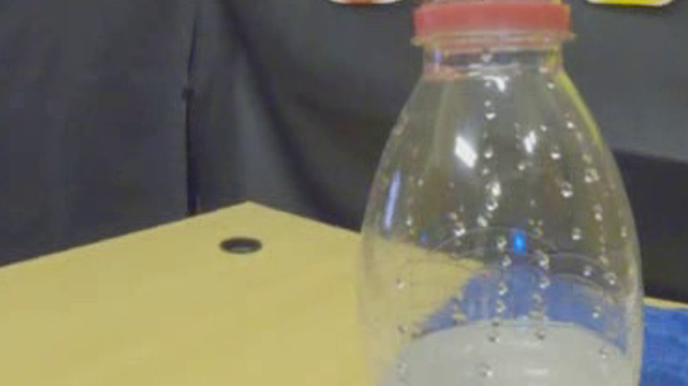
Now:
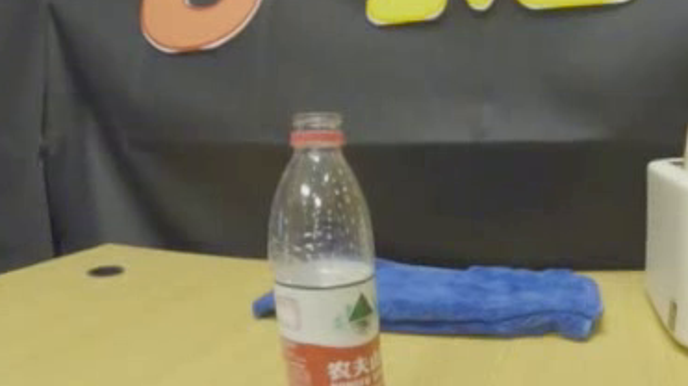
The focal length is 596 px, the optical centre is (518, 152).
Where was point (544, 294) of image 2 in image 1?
out of view
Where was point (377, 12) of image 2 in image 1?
out of view
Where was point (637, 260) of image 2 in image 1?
out of view
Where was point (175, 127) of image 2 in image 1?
[338, 89]
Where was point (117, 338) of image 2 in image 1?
[242, 353]
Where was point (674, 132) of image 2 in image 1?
out of view
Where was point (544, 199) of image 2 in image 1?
out of view
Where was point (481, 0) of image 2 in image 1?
out of view
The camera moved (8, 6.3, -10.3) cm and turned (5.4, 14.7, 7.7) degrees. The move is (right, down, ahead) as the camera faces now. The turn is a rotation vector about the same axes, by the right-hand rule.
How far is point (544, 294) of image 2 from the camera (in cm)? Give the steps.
Match in image 1: out of view, so can't triangulate
Depth by eye ≈ 55.1 cm
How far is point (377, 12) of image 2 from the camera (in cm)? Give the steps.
Match in image 1: out of view, so can't triangulate
Depth by eye ≈ 71.1 cm
